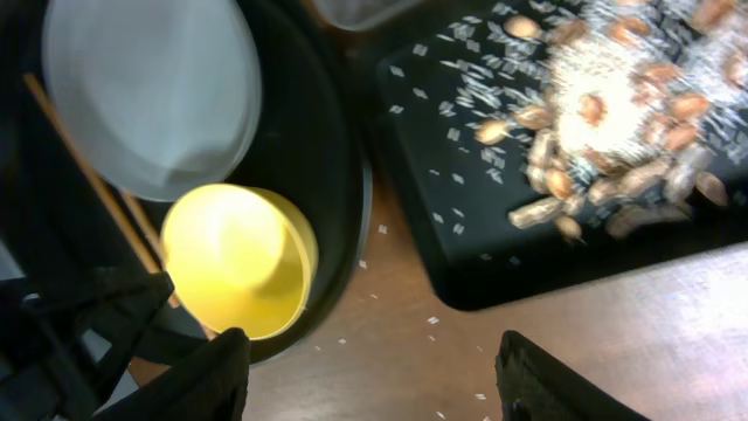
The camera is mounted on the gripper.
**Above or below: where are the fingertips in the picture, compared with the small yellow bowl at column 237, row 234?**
In the picture, the fingertips are below the small yellow bowl at column 237, row 234.

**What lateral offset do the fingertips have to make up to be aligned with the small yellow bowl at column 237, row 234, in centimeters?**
That's 11.3 cm to the left.

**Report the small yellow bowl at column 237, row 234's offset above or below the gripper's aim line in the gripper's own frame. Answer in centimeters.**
Shift 8.1 cm down.

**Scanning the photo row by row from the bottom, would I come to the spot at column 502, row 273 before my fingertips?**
No.

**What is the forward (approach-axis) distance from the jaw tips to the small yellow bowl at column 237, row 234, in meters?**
0.209 m forward.

